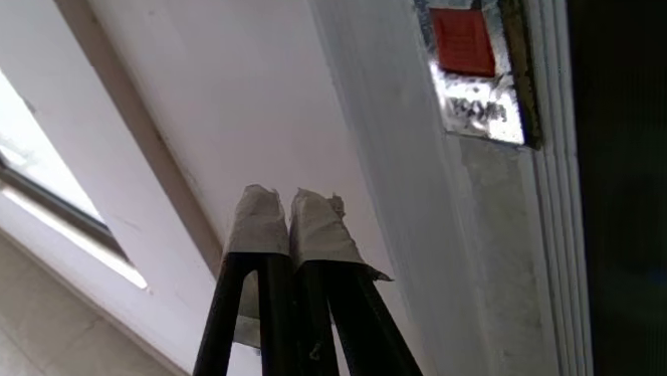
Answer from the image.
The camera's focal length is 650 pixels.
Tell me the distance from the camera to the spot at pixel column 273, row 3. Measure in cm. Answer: 53.6 centimeters
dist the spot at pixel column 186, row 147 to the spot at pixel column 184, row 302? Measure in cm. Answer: 50.6 centimeters
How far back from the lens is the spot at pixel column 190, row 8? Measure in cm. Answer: 61.1 centimeters
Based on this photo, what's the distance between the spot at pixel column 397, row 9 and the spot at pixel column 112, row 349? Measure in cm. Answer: 213.4 centimeters
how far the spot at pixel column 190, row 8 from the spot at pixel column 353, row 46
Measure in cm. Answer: 48.4 centimeters
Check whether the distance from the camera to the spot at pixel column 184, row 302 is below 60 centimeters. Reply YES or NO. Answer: NO
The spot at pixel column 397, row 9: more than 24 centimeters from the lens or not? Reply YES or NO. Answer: NO
